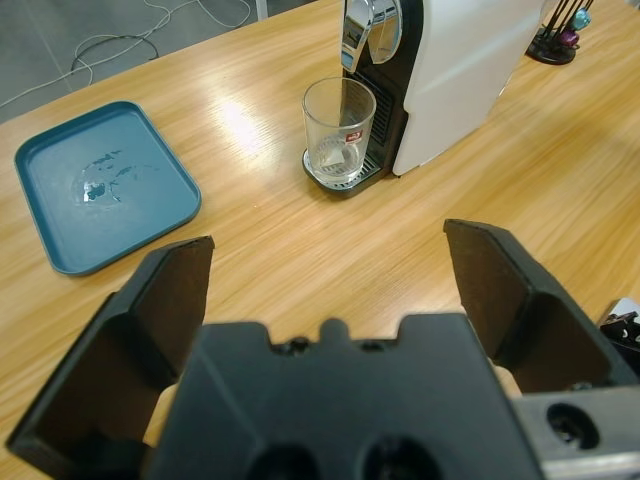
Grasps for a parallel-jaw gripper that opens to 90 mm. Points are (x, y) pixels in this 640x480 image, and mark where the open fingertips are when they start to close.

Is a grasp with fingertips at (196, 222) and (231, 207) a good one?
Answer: No

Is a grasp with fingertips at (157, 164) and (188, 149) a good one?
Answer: Yes

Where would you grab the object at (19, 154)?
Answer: [[158, 155], [178, 145]]

